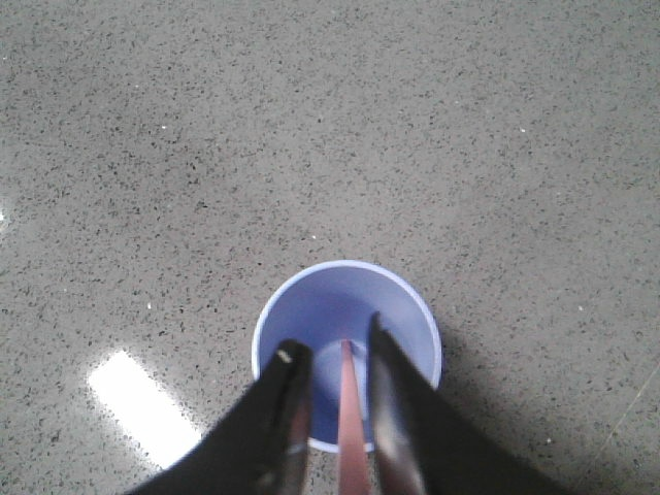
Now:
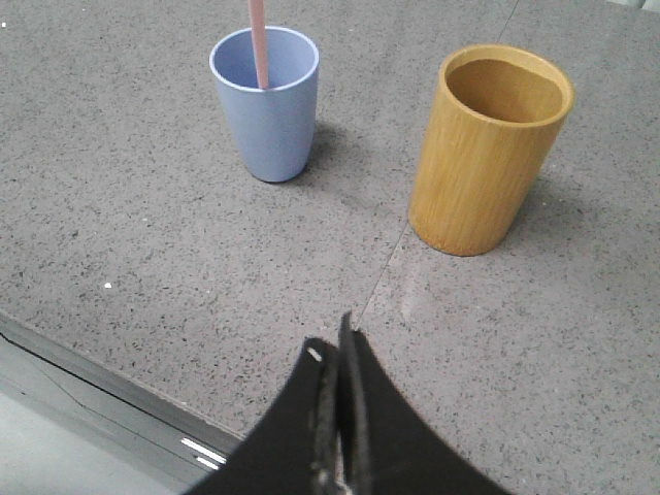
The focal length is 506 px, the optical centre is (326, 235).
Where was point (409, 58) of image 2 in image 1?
[601, 214]
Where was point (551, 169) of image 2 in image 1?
out of view
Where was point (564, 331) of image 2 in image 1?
out of view
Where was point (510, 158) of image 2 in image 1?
out of view
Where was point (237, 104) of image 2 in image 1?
hidden
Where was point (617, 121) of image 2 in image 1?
out of view
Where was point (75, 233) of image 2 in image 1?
[54, 438]
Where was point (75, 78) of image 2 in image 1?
[119, 140]
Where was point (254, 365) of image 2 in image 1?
out of view
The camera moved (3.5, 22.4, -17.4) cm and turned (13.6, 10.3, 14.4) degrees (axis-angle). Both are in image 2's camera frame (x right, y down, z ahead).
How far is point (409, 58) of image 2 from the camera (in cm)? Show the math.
In image 1: (601, 214)
Lens distortion: small
With the camera's turn undone = (601, 214) rotated by (-13.6, -10.3, -14.4) degrees = (496, 279)
Disparity in y = 279 − 58 = 221 px
Pixels from centre = 279 − 235 = 44 px
Depth = (focal length × move down − pixels from centre × move ahead) ÷ disparity = (506 × 22.4 − 44 × (-17.4)) ÷ 221 = (11334.4 − (-765.6)) ÷ 221 = 12100 ÷ 221 = 54.8 cm
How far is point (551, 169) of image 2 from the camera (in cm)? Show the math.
In image 1: out of view, so can't triangulate
Estimated depth ≈ 45.1 cm
